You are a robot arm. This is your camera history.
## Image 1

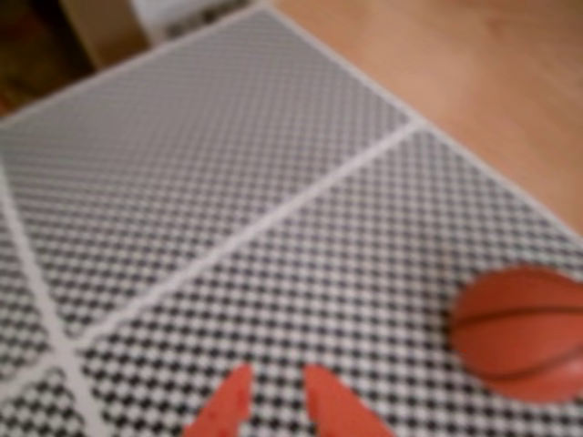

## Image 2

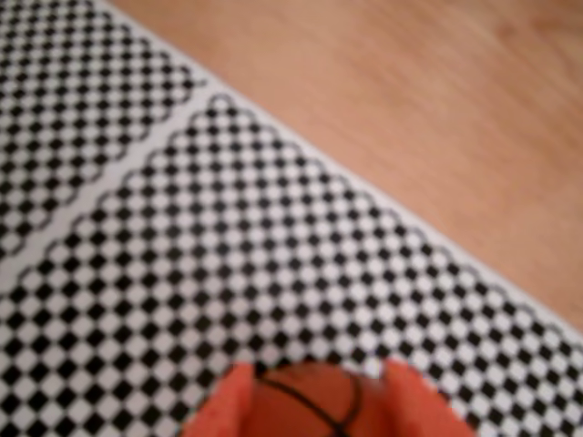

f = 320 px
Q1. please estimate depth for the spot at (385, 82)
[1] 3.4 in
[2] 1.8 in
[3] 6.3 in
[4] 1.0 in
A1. 3

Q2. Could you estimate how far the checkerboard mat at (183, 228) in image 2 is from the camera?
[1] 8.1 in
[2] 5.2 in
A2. 2

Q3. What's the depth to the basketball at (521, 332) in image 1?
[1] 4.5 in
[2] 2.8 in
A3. 1

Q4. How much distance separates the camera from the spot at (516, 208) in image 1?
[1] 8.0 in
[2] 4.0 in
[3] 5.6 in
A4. 1

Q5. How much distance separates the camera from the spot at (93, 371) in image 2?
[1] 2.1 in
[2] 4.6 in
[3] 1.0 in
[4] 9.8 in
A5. 2

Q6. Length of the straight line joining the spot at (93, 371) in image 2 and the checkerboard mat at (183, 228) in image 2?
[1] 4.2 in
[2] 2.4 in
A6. 2

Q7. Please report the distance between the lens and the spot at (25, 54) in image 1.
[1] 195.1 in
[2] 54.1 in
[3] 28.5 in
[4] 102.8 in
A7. 3

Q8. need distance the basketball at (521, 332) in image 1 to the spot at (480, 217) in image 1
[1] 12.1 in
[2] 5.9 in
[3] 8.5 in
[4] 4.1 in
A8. 4

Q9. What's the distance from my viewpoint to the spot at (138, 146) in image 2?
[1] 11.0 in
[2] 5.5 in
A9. 2

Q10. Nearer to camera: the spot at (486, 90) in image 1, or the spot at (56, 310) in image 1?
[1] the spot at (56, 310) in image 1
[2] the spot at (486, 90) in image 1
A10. 1

